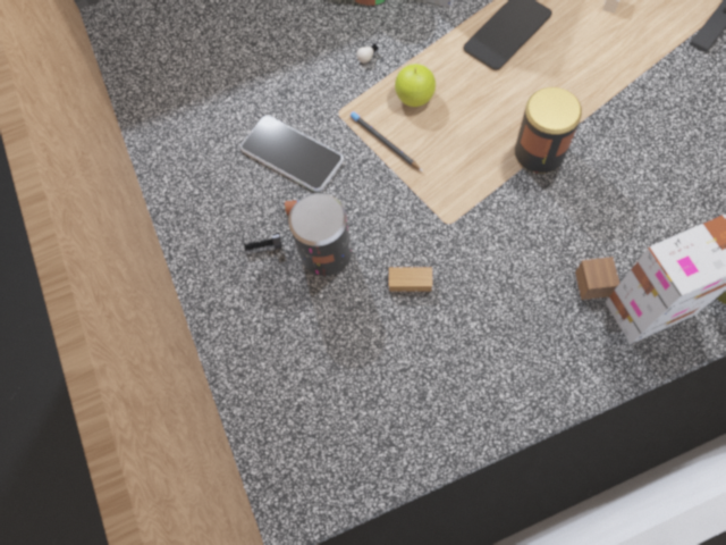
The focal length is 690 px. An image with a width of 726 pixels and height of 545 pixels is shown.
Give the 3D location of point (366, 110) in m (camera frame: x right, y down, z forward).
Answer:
(0.006, -0.248, 1.060)

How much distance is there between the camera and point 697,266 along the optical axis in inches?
29.45

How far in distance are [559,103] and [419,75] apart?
0.697ft

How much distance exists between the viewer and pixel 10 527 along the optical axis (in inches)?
56.97

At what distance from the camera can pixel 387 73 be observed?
3.560 feet

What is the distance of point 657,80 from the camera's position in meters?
1.053

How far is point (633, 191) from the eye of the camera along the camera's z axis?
38.70 inches

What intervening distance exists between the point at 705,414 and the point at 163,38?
1296 millimetres

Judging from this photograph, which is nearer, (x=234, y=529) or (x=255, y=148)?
(x=234, y=529)

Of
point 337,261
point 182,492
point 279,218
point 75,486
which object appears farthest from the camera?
point 75,486

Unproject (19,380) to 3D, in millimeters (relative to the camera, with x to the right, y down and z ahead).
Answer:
(-780, 246, 1569)

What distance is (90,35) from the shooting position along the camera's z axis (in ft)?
3.764

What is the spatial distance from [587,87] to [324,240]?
1.634 feet

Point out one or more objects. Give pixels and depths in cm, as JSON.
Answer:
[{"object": "block", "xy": [410, 278], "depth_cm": 93.0}, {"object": "box", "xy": [672, 281], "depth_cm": 74.3}, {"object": "phone", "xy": [506, 32], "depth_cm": 109.2}]

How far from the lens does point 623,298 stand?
0.865 m

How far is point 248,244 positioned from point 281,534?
0.384m

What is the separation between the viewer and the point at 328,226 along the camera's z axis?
34.04 inches

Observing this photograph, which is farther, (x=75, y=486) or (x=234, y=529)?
(x=75, y=486)
